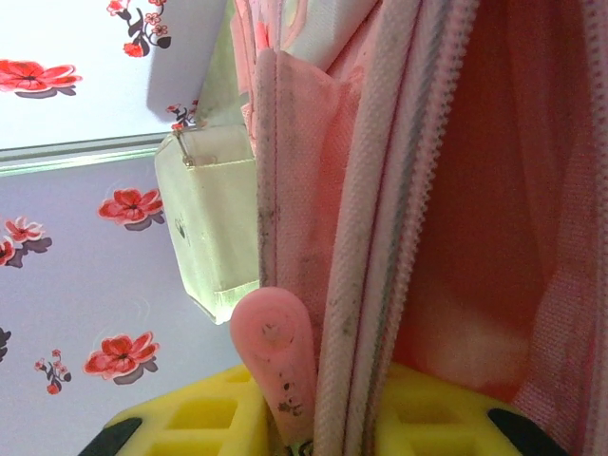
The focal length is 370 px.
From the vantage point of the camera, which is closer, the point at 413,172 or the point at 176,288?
the point at 413,172

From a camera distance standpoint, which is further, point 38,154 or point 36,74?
point 38,154

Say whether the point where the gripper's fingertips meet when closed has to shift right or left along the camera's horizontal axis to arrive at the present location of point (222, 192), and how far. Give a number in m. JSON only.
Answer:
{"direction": "left", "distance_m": 0.104}

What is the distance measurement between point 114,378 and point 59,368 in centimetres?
8.7

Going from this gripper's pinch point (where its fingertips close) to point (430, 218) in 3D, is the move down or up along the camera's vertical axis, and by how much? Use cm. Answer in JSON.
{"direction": "up", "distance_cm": 3.9}

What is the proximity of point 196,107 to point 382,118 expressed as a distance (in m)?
0.686

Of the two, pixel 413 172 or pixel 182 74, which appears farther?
pixel 182 74

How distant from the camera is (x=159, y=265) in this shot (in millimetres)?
706

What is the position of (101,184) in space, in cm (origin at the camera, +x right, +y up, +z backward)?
(-39.0, 8.3, -69.7)

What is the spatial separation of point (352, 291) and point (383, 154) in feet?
0.080

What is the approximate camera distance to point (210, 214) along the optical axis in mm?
446

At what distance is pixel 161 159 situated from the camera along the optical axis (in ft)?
1.795

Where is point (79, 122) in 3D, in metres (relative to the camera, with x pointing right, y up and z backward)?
(-0.381, 0.179, -0.614)

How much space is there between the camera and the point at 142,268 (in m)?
0.694

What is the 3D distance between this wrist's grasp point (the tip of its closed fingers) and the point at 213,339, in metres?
0.670

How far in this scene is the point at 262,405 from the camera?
6.9 cm

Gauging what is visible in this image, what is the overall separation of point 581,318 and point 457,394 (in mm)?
40

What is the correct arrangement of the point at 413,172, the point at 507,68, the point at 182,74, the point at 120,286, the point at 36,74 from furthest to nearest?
1. the point at 120,286
2. the point at 182,74
3. the point at 36,74
4. the point at 507,68
5. the point at 413,172

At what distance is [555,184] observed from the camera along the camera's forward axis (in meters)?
0.088

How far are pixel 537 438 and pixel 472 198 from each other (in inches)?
2.32

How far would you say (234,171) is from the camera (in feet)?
1.498

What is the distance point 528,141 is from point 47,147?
0.770 metres

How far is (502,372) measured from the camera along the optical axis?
0.335 ft

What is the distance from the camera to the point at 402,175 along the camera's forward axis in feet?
0.205

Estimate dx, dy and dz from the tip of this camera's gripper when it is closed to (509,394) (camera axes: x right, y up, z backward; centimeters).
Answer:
(5.4, -0.9, -0.8)

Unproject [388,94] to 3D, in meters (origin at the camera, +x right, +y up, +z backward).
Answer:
(0.013, 0.022, -0.061)

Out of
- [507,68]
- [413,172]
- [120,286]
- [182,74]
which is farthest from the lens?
[120,286]
